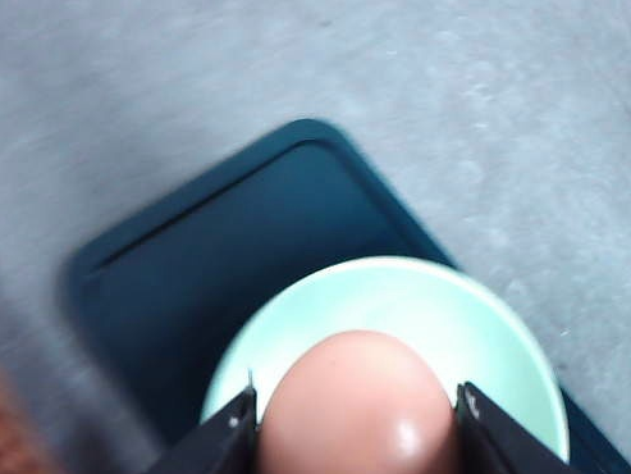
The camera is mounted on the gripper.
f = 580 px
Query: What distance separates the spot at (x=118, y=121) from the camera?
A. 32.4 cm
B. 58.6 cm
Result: A.
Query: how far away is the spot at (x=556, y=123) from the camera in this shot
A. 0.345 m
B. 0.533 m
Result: A.
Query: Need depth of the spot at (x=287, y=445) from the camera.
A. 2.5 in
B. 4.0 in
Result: B.
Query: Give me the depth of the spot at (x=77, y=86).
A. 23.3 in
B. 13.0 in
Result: B.
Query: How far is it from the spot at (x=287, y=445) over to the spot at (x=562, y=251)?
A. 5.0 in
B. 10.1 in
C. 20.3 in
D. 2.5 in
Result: B.
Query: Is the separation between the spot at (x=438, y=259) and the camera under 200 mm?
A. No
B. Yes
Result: A.
